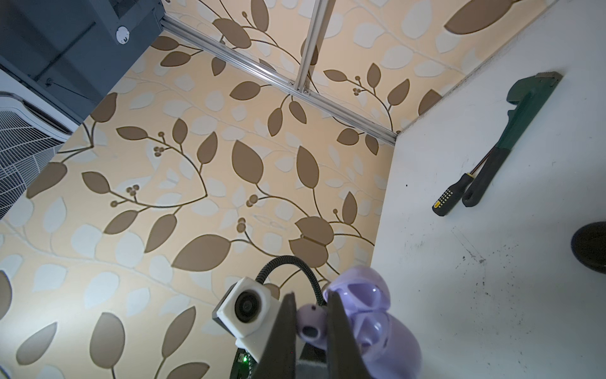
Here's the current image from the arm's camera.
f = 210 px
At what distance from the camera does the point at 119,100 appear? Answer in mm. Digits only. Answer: 666
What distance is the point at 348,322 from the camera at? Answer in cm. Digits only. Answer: 7.4
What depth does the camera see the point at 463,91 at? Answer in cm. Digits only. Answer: 54.0
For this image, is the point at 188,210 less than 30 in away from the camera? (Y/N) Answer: Y
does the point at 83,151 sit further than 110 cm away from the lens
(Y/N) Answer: N
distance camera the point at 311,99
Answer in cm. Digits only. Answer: 82.4
